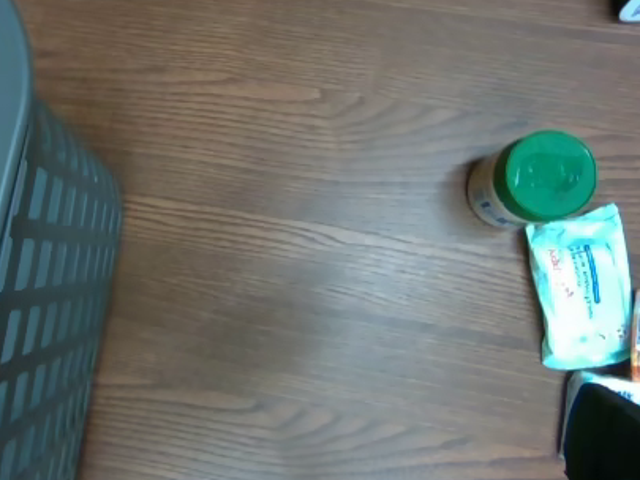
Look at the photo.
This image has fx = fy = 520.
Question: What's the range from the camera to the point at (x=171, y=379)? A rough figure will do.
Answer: About 0.45 m.

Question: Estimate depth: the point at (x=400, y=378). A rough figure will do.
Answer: About 0.46 m.

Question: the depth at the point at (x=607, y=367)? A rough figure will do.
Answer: About 0.46 m.

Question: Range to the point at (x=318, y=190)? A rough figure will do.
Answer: About 0.47 m.

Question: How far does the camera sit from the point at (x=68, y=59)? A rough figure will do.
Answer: About 0.46 m.

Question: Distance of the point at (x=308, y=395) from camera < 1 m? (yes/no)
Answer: Yes.

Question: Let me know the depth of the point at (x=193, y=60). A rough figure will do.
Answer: About 0.47 m.

